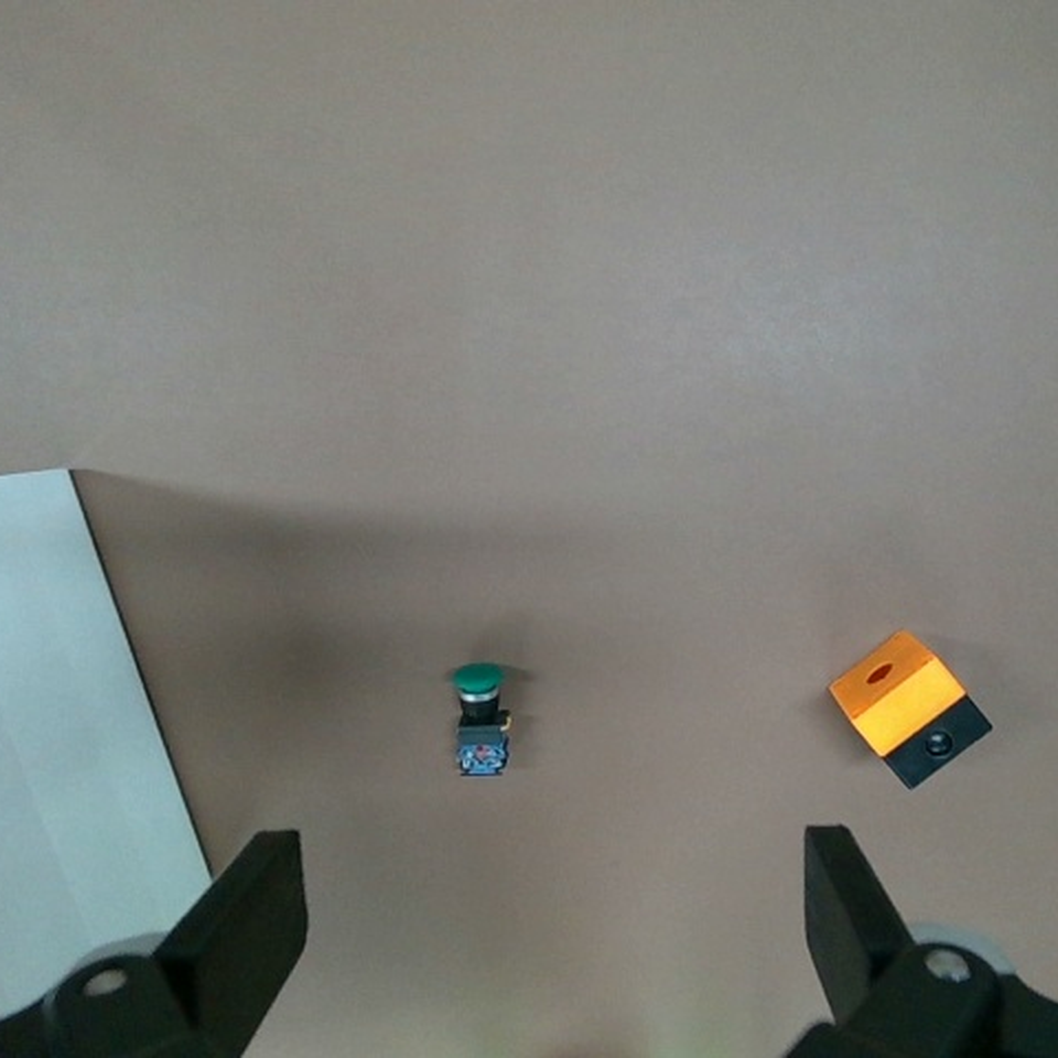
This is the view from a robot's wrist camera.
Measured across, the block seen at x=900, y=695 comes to 0.070 m.
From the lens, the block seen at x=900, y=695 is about 0.571 m away.
